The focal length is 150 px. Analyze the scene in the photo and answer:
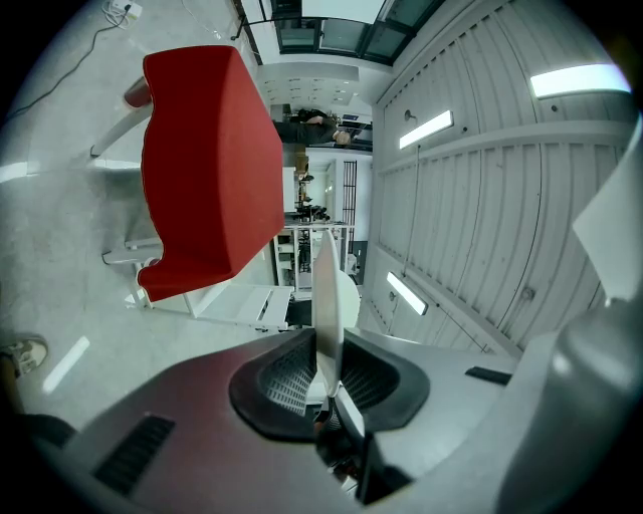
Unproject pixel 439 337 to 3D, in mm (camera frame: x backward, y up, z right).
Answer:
(-1702, -1174, 1678)

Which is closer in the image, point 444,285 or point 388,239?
point 444,285

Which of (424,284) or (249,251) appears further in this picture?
(424,284)

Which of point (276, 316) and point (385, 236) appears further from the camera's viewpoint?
point (385, 236)

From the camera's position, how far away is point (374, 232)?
373.5 cm

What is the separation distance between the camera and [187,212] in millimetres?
257

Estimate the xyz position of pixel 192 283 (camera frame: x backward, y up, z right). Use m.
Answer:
(-0.272, -0.061, -0.283)

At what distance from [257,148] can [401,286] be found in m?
2.484

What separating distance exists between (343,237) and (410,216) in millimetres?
1422

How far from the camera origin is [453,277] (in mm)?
1570

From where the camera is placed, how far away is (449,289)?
1.631 m

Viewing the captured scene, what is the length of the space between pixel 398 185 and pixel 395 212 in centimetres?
55.4

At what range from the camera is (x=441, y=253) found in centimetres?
177.3

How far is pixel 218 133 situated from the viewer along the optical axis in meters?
0.216

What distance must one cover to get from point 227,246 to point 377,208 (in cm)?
375.8

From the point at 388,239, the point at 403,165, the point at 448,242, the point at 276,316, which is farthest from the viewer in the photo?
the point at 388,239

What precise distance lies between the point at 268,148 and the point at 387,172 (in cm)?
320.2

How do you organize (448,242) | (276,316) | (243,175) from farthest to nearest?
(448,242) > (276,316) > (243,175)

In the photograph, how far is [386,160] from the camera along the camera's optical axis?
294.5 centimetres

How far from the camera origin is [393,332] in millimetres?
3005

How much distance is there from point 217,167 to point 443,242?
2.360 m

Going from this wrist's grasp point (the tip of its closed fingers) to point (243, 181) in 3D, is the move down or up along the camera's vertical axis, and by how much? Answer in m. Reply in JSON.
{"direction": "up", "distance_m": 0.250}

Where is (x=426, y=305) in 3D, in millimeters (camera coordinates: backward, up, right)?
(-1673, -638, 1333)

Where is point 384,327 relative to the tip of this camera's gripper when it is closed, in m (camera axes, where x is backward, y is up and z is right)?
(-3.307, -1.733, 1.534)

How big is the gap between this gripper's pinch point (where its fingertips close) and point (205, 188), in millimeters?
334

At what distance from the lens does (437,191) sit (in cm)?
172.9

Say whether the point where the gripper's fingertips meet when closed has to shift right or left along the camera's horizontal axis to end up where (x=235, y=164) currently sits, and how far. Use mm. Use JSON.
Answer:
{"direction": "left", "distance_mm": 210}
